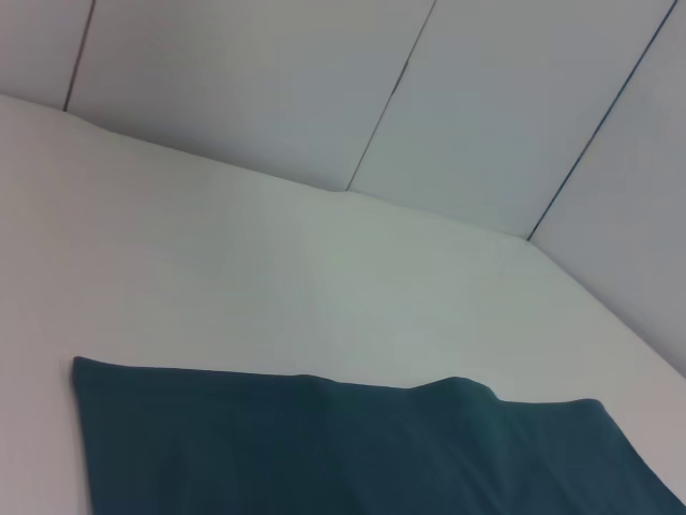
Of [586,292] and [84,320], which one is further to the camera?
[586,292]

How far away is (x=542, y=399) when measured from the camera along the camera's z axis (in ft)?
2.126

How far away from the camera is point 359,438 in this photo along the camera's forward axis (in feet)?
1.537

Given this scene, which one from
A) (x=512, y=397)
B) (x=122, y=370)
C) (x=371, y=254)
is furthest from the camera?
(x=371, y=254)

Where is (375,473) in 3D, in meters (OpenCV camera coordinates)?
(0.027, 0.143, 0.444)

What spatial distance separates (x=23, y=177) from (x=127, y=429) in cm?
31.3

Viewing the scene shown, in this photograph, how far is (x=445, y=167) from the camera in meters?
0.998

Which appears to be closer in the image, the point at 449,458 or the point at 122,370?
the point at 122,370

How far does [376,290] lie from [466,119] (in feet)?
1.254

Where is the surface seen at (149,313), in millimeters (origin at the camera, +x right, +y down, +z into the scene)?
(-140, 39, 494)

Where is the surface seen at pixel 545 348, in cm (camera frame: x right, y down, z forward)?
(24.5, 10.0, 76.7)

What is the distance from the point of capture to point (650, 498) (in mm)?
567

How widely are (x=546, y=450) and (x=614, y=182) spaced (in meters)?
0.622

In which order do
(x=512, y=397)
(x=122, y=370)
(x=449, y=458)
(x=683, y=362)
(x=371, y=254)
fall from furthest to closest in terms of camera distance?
(x=683, y=362), (x=371, y=254), (x=512, y=397), (x=449, y=458), (x=122, y=370)

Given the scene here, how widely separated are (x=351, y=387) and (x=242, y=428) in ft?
0.382

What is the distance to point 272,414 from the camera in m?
0.451

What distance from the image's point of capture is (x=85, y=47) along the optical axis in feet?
2.366

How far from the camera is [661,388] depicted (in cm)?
81.9

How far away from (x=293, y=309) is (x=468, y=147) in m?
0.518

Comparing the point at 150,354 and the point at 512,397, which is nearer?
the point at 150,354

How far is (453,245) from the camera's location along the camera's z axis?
95.3 centimetres

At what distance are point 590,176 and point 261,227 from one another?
0.625 metres

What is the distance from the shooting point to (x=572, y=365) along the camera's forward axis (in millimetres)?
761
